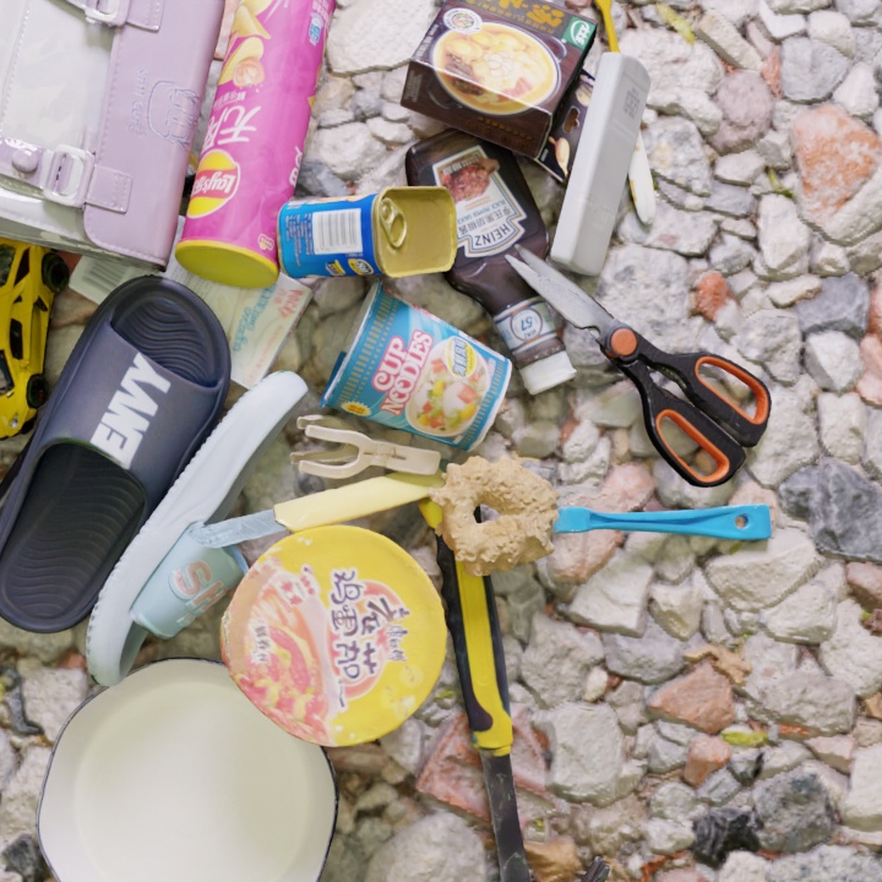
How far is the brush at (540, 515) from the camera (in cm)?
78.1
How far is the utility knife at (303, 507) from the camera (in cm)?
75.0
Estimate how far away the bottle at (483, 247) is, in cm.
79.9
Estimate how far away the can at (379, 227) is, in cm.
75.4
